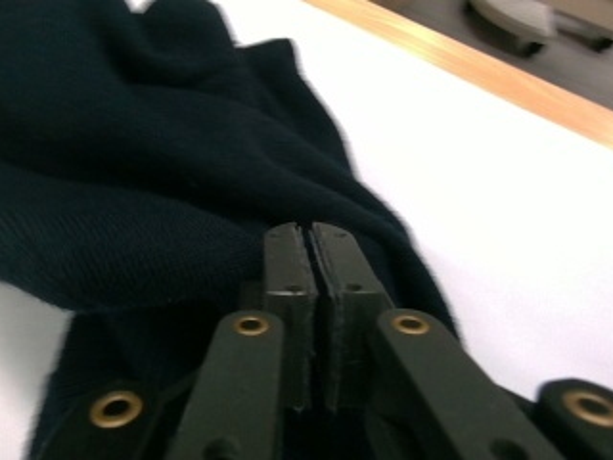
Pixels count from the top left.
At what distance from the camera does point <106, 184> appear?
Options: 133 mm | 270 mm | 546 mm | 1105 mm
133 mm
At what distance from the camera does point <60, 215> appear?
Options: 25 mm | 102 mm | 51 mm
102 mm
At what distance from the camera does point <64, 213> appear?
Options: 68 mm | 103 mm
103 mm
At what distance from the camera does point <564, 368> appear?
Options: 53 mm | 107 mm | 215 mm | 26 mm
215 mm
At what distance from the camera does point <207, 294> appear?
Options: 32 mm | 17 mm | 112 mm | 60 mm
112 mm
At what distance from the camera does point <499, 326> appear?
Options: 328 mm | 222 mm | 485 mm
222 mm
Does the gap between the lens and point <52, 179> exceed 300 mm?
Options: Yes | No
No
